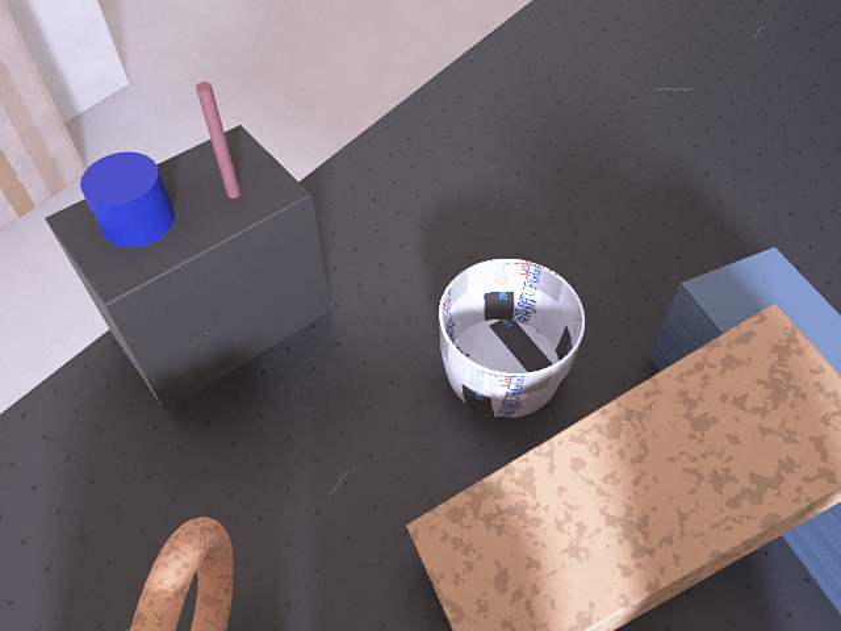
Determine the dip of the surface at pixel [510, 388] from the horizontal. 88 degrees
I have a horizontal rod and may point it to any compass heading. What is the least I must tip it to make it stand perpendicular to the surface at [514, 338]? 90 degrees
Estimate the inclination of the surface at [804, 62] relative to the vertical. 90 degrees
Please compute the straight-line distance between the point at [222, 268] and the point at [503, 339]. 111 mm
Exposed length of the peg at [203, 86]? 43 mm
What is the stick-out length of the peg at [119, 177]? 19 mm
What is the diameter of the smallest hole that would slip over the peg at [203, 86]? 4 mm
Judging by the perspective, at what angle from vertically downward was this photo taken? 36 degrees
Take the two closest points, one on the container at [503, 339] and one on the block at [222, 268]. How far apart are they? 48 mm
